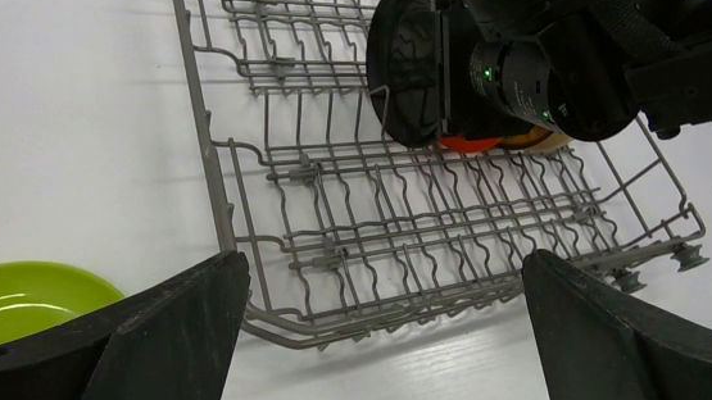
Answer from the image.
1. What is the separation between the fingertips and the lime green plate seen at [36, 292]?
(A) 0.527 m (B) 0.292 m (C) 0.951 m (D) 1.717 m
(B) 0.292 m
